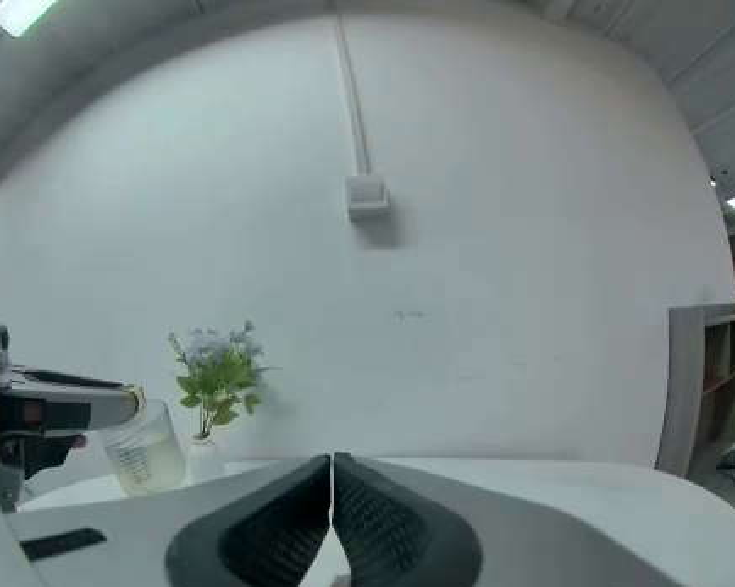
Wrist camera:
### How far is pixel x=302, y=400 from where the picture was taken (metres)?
About 0.504 metres

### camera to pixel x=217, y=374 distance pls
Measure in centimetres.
About 35.5 centimetres

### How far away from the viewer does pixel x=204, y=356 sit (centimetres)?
About 33.3 centimetres

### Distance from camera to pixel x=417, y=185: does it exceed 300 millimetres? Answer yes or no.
Yes

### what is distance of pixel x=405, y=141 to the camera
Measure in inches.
About 23.2 inches

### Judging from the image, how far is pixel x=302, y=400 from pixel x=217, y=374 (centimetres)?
About 20.7 centimetres

